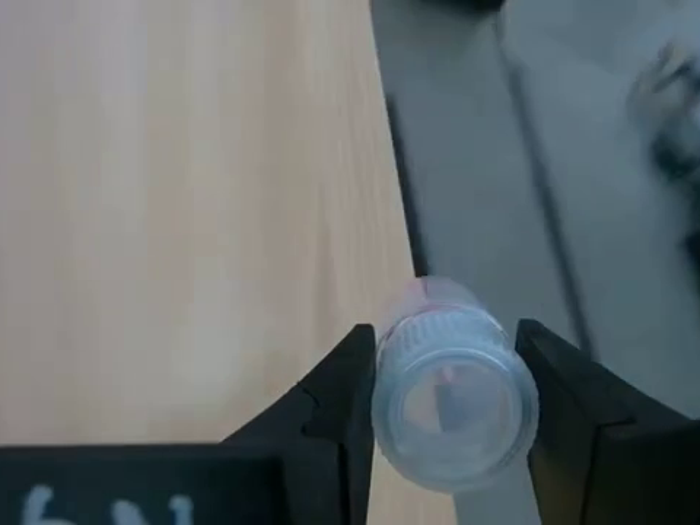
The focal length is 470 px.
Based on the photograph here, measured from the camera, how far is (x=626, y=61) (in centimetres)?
207.8

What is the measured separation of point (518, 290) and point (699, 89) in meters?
1.271

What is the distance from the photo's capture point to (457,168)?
1.487 meters

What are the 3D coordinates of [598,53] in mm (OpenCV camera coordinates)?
(1114, -938, 2042)

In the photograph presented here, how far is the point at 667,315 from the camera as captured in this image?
1.666 meters

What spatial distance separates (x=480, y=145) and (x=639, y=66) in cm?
102.9

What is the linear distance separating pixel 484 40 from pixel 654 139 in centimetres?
82.3

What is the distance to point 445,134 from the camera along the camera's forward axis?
1.511m

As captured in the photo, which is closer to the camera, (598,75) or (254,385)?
(254,385)

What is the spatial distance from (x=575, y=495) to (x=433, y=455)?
2.7cm

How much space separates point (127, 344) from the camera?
0.187 m

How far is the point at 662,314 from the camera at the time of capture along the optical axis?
1.656 m

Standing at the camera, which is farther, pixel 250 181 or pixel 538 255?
pixel 538 255

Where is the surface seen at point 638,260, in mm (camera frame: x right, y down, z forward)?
(1079, -8, 1693)

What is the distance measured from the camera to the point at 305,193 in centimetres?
24.0

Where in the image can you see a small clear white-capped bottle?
(449, 393)

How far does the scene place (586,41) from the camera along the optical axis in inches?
80.04

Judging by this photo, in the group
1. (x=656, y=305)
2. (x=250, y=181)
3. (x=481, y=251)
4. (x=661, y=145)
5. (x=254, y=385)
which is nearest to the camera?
(x=254, y=385)
